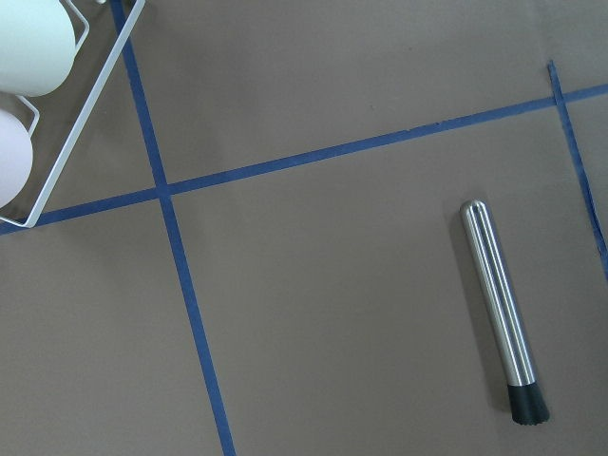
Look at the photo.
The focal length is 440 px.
Is the spot at x=567, y=163 less than 0.6 meters from the camera? Reply YES or NO. Answer: YES
How far does the camera sit from the spot at x=564, y=226 (meters)? Just the number. Answer: 0.439
which is nearer, the spot at x=216, y=396 or the spot at x=3, y=158 Answer: spot at x=3, y=158
Checking: how far is the spot at x=108, y=380 from my camera right now (meters)? Just the number. Answer: 0.372
Estimate how far from the lens the spot at x=380, y=88 is. I need it in meters. Just the number. Answer: 0.422
